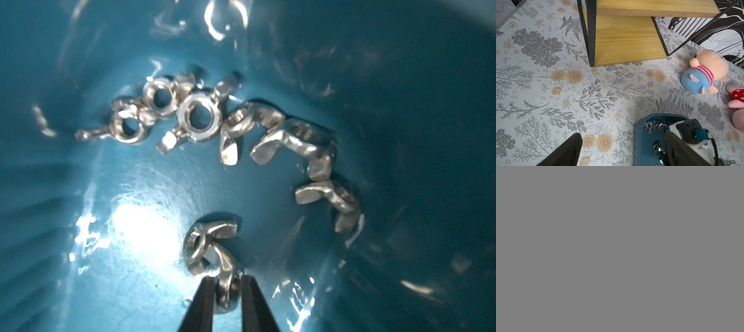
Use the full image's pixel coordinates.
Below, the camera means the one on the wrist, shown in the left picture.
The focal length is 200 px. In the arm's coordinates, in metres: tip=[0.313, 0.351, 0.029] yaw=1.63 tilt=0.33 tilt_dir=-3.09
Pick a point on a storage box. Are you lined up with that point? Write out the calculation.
Storage box: pixel (42, 212)
Where the gripper would land: (228, 286)
Gap right in the image ≈ -0.086 m
Gap up in the image ≈ 0.035 m
Image right, in the arm's axes = (cos(yaw), sin(yaw)) = (cos(1.63), sin(1.63)) = (-0.059, 0.998)
Image up, in the arm's axes = (-sin(yaw), cos(yaw)) = (-0.998, -0.059)
Move = gap right · image right + gap up · image up = -0.086 · (-0.059, 0.998) + 0.035 · (-0.998, -0.059) = (-0.030, -0.088) m
Goal = tip + move = (0.313, 0.351) + (-0.030, -0.088) = (0.283, 0.263) m
Distance to move = √((-0.030)² + (-0.088)²) = 0.093 m
Lined up (within 0.02 m)? 0.093 ≥ 0.02, so no
